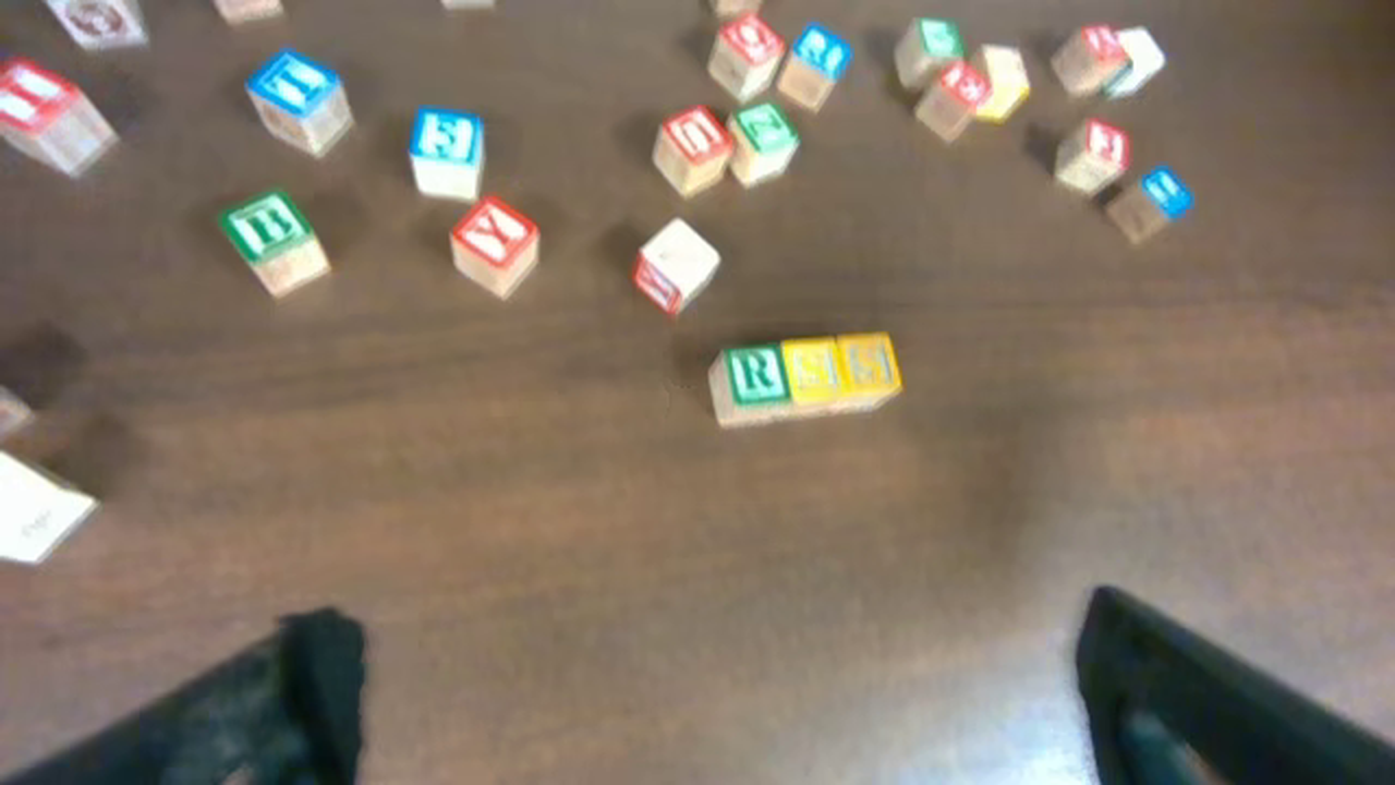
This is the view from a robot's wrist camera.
Q: Taking the blue-lettered cube @ (447, 134) as reference, does the yellow cube @ (864, 349) lie to the right or left of it in the picture?
A) left
B) right
A: B
Q: Is the blue-lettered cube @ (447, 134) too broad to fit between fingers with a 2 centimeters opening?
A) No
B) Yes
A: B
Q: If the robot picked up the blue-lettered cube @ (447, 134), which horizontal direction would it need to carry it to reach the green-lettered cube @ (763, 131)?
A) left
B) right
A: B
Q: In this photo, which way must the green-lettered cube @ (763, 131) travel vertically to reach the yellow cube @ (864, 349): up or down?
A) down
B) up
A: A
Q: Please state whether the blue-lettered cube @ (447, 134) is down or up from the yellow cube @ (864, 349) in the image frame.
A) up
B) down
A: A
Q: Would the green-lettered cube @ (763, 131) be too wide for fingers opened to 2 centimeters?
A) Yes
B) No
A: A
